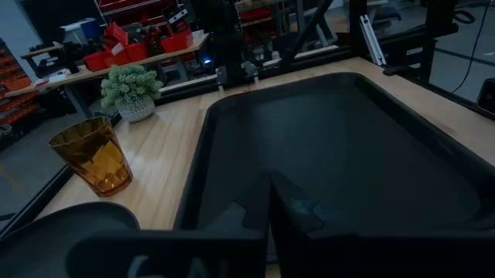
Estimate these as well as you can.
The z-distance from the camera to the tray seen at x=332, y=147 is 0.385 metres.
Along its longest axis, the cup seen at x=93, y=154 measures 0.129 metres.
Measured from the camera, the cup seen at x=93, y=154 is 0.374 metres away.
